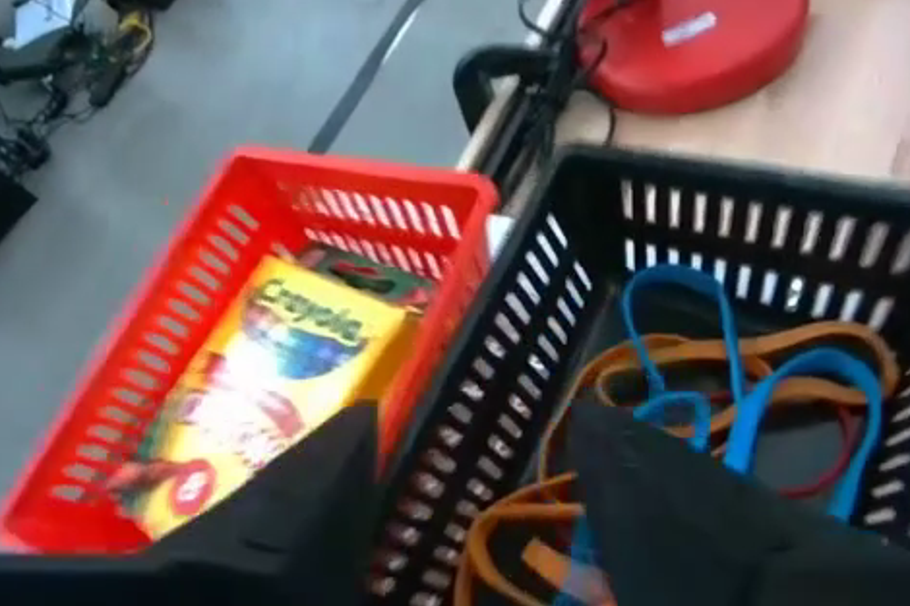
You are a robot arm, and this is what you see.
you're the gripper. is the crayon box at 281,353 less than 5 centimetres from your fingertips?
Nope
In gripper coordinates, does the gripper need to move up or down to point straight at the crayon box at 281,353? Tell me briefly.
It's down.
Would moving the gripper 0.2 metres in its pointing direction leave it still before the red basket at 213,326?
Nope
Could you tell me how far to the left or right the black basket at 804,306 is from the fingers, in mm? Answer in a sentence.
To be in line with the black basket at 804,306, the fingertips should slide 95 millimetres to the right.
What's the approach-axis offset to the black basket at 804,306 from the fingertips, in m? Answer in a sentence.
The along-axis distance from the fingertips to the black basket at 804,306 works out to 0.066 metres.
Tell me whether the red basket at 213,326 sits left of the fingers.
Yep
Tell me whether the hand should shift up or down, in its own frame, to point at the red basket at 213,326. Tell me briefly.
You'd move down.
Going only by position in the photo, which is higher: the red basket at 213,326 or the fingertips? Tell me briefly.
In the photo, the red basket at 213,326 appears higher than the fingertips.
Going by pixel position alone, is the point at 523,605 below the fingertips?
Yep.
